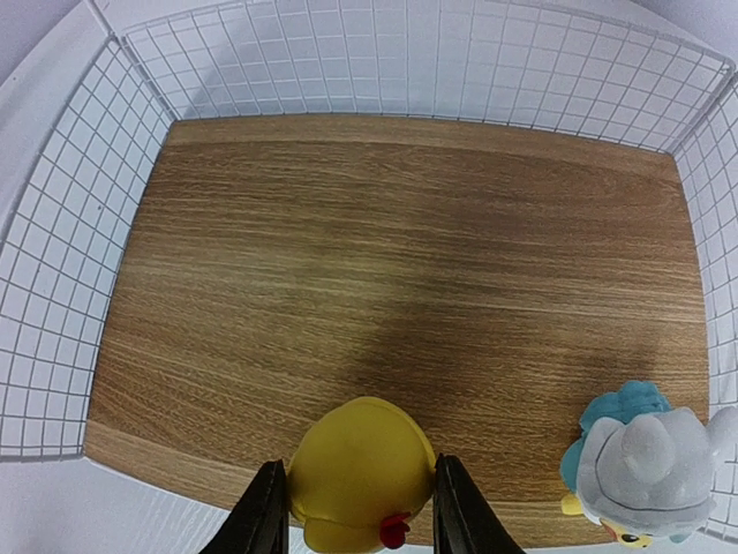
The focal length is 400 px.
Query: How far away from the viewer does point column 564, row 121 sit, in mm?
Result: It's 174 millimeters away.
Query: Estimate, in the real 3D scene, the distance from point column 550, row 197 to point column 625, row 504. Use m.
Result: 0.131 meters
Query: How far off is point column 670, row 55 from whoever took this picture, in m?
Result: Looks like 0.116 meters.
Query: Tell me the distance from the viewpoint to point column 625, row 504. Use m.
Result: Approximately 0.077 meters.
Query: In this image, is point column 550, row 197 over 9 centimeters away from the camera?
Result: yes
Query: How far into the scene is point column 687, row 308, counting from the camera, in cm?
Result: The camera is 14.0 centimeters from point column 687, row 308.
